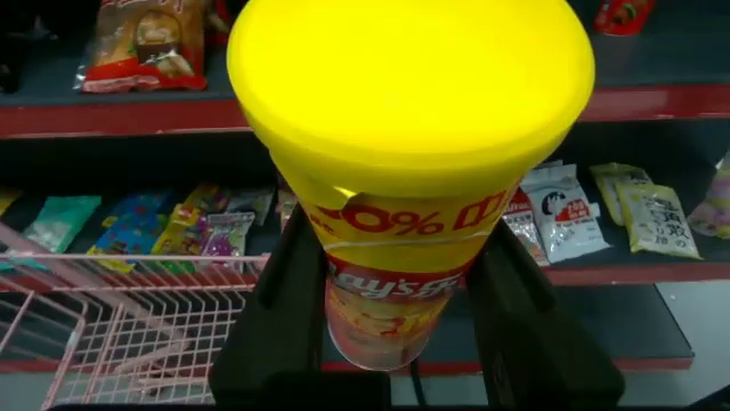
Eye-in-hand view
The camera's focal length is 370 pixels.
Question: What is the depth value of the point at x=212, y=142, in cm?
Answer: 88.4 cm

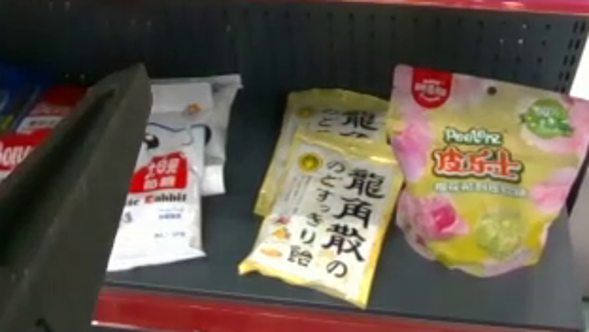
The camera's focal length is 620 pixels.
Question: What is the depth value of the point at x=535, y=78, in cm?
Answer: 73.0 cm

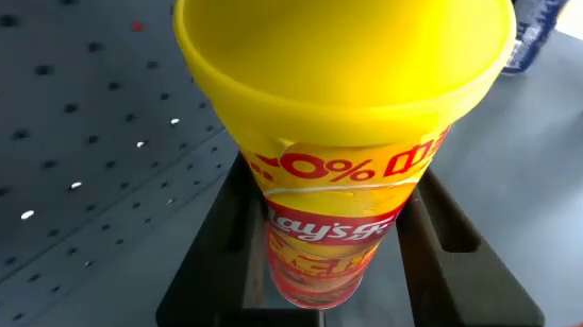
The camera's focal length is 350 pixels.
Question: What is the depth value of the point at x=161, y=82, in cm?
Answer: 24.0 cm

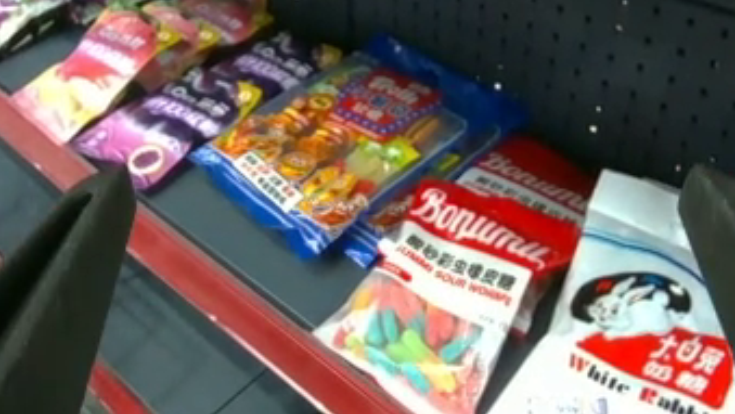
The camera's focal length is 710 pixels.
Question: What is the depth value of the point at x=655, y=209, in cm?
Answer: 49.7 cm

